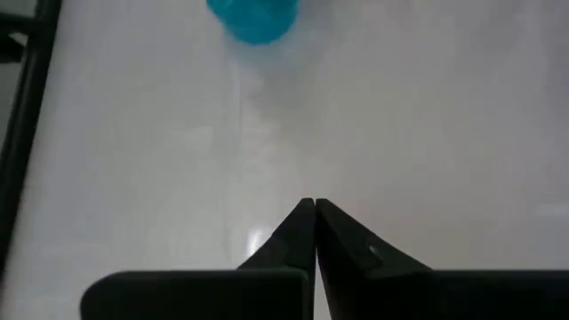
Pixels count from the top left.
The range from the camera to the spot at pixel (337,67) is 328 millimetres.
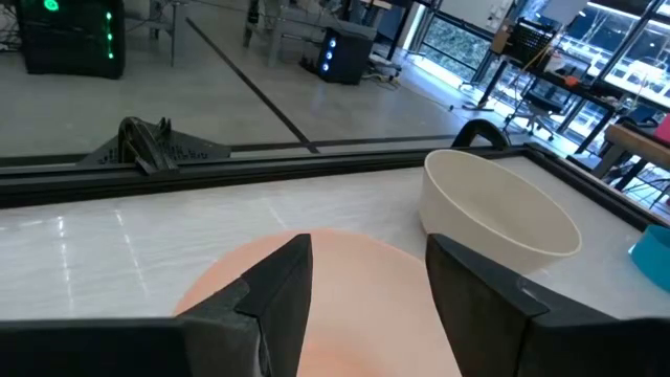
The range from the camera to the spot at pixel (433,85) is 3484 millimetres.
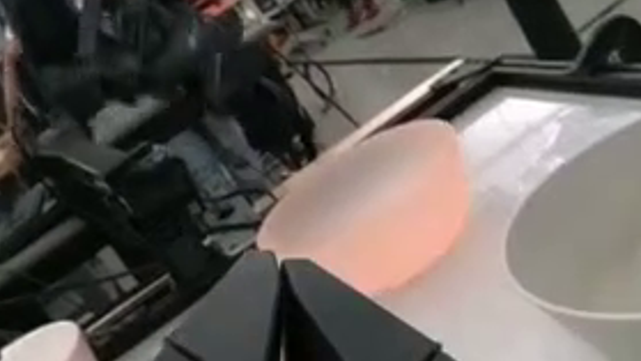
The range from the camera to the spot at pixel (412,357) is 73 millimetres.
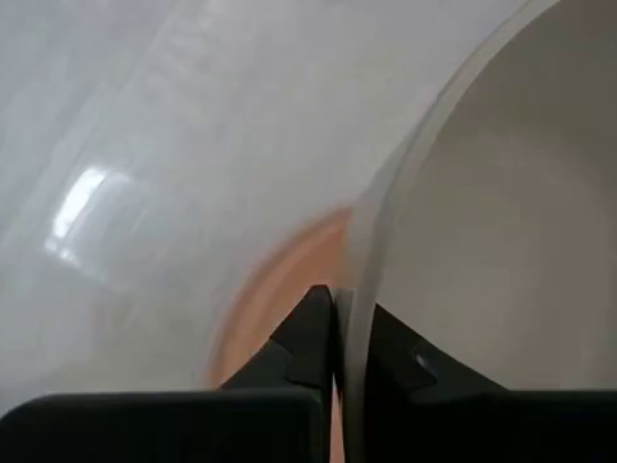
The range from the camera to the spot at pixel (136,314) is 228 millimetres.
